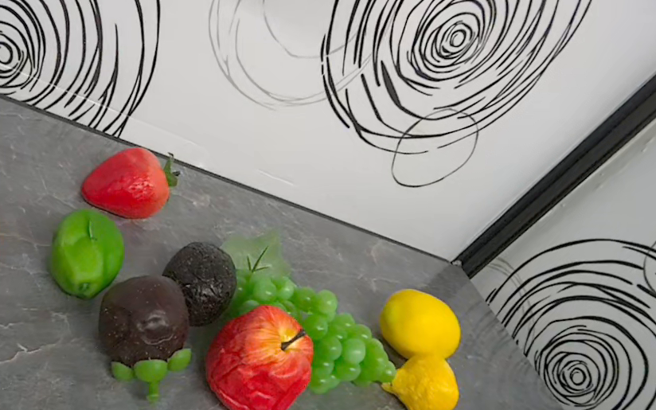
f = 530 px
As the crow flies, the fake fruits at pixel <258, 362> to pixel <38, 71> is 14 inches.
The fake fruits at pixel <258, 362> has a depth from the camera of 13 inches.
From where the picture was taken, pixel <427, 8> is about 26 inches away.
